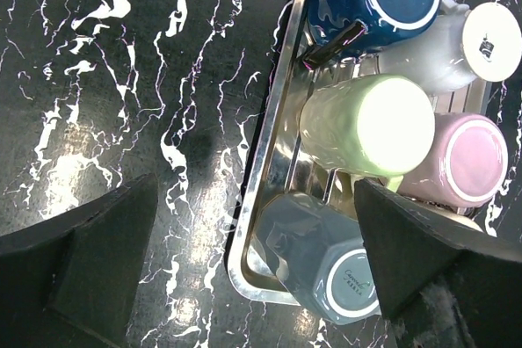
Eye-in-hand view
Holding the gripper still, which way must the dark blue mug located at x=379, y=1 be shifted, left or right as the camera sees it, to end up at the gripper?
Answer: Left
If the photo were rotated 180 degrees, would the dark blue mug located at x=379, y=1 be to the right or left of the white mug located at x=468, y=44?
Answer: Right
